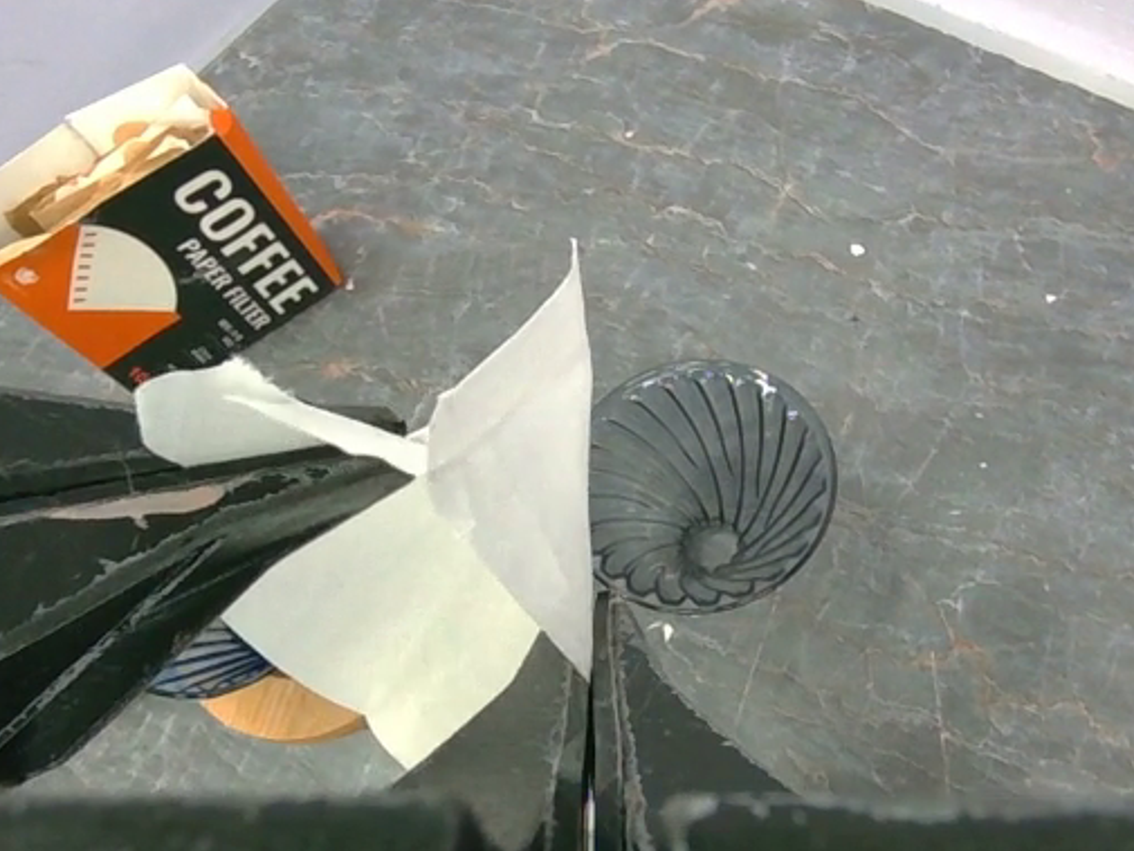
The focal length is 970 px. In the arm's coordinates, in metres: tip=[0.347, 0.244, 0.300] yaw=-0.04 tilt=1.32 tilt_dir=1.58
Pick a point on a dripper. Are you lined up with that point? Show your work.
Dripper: pixel (712, 488)
Where the gripper would land if it went straight down: (593, 621)
Gap right in the picture ≈ 0.000 m
Gap up in the picture ≈ 0.145 m
Picture right, in the arm's axes = (cos(yaw), sin(yaw)) = (cos(-0.04), sin(-0.04)) = (0.999, -0.040)
Picture up, in the arm's axes = (-sin(yaw), cos(yaw)) = (0.040, 0.999)
Move = gap right · picture right + gap up · picture up = 0.000 · (0.999, -0.040) + 0.145 · (0.040, 0.999) = (0.006, 0.145) m
Target = tip + move = (0.347, 0.244) + (0.006, 0.145) = (0.353, 0.389) m
Length of the move = √(0.006² + 0.145²) = 0.145 m
Lined up (within 0.02 m)? 0.145 ≥ 0.02, so no
